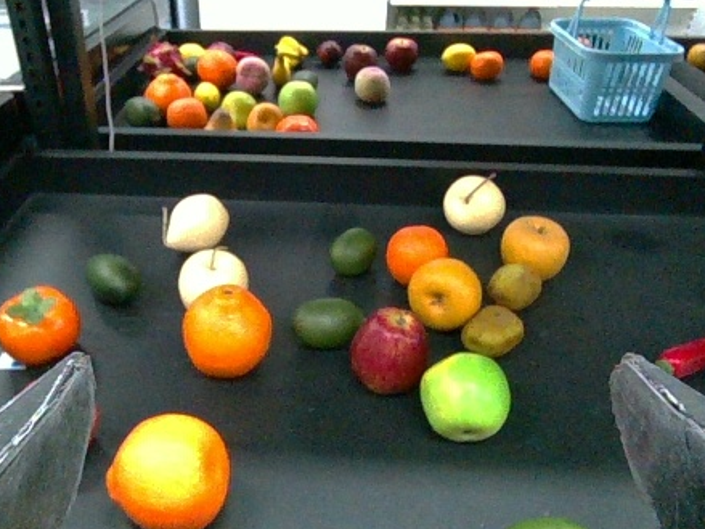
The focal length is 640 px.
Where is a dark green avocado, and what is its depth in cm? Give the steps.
Location: (114, 278)
Endpoints: (87, 280), (140, 280)
Size in pixels = 140 - 87 = 53 px
Physical size ~ 6.6 cm
Depth = focal length * physical size / size in pixels = 640 * 6.6 / 53 = 79.7 cm
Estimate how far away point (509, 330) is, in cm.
71.1
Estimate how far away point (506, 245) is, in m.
0.866
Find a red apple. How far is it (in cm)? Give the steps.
Location: (391, 351)
Endpoints: (371, 389), (410, 310)
Size in pixels = sqrt((410 - 371)**2 + (389 - 310)**2) = 88 px
Physical size ~ 9.1 cm
Depth = focal length * physical size / size in pixels = 640 * 9.1 / 88 = 66.2 cm
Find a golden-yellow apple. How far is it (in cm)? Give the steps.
Location: (444, 295)
Endpoints: (418, 267), (469, 318)
Size in pixels = sqrt((469 - 418)**2 + (318 - 267)**2) = 72 px
Physical size ~ 8.3 cm
Depth = focal length * physical size / size in pixels = 640 * 8.3 / 72 = 73.8 cm
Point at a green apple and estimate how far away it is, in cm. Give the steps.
Location: (468, 394)
Endpoints: (419, 397), (511, 397)
Size in pixels = 511 - 419 = 92 px
Physical size ~ 8.5 cm
Depth = focal length * physical size / size in pixels = 640 * 8.5 / 92 = 59.1 cm
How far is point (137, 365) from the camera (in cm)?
71.2
